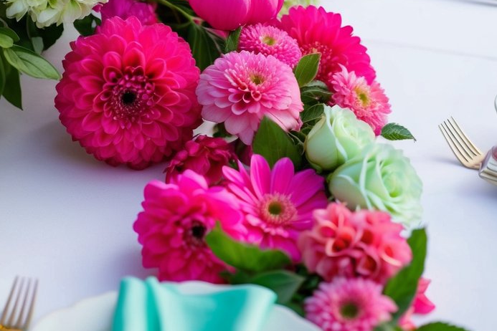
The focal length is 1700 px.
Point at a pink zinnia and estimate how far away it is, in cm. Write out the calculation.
Pixel: (130, 92)
Opposite edges: (125, 19), (133, 168)
Size in the image = √((133 − 125)² + (168 − 19)²) = 149 px
Actual size ≈ 12.3 cm
Depth = focal length × actual size ÷ size in the image = 1700 × 12.3 ÷ 149 = 140.3 cm
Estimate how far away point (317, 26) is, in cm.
147.8
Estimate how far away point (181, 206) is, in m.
1.308
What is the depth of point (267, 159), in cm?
137.7
